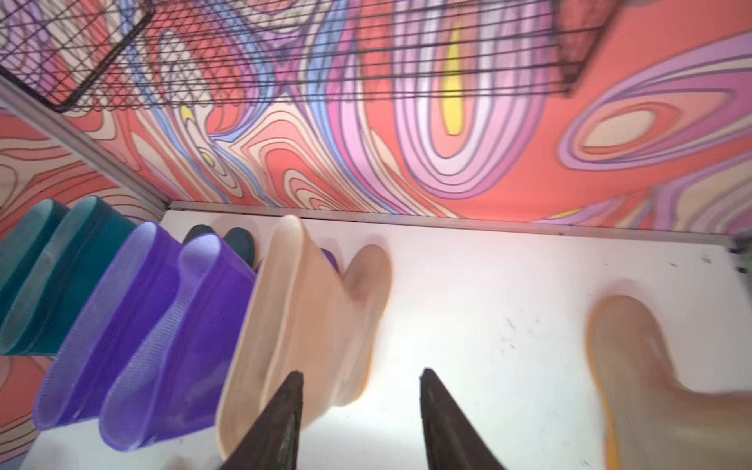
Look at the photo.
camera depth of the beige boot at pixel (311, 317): 23.4 centimeters.
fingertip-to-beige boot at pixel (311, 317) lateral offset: 4.7 centimeters left.
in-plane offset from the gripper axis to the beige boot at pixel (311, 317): 4.7 centimeters left, 7.8 centimeters down.
